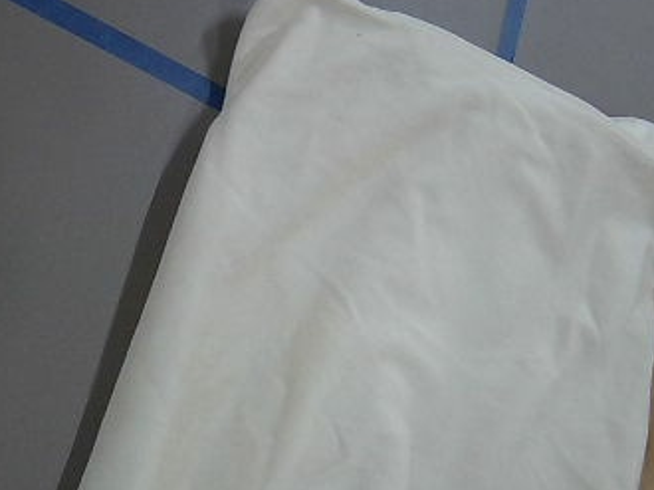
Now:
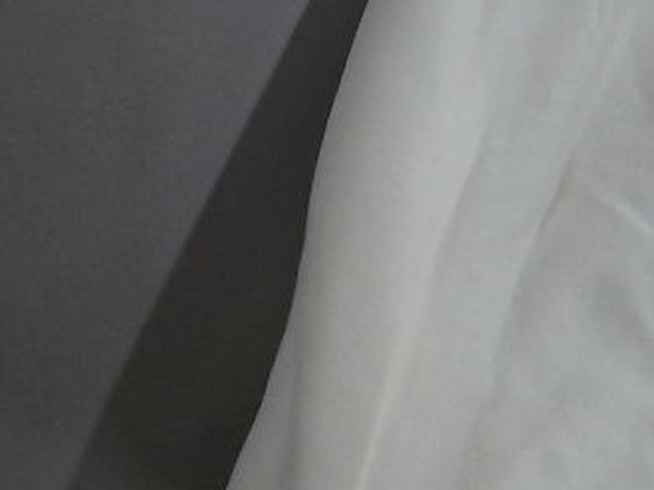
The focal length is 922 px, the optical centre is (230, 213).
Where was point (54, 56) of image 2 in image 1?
out of view
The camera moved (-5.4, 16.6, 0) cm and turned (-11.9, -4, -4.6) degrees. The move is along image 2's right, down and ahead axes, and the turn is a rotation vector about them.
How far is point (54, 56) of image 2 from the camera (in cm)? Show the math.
In image 1: out of view, so can't triangulate
Depth: about 27.4 cm
